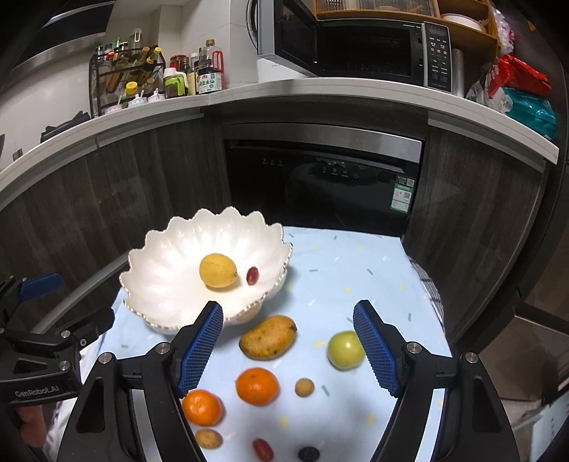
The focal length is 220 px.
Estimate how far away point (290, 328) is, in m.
0.257
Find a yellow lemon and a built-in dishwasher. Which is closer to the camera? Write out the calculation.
Yellow lemon: at (218, 270), depth ≈ 32.6 cm
Built-in dishwasher: at (320, 178), depth ≈ 54.0 cm
Depths: 32.6 < 54.0
Answer: yellow lemon
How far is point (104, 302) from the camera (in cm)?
46.9
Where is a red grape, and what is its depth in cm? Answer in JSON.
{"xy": [251, 275], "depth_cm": 34.7}
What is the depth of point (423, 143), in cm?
35.5
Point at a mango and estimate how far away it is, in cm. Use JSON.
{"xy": [269, 338], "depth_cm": 24.5}
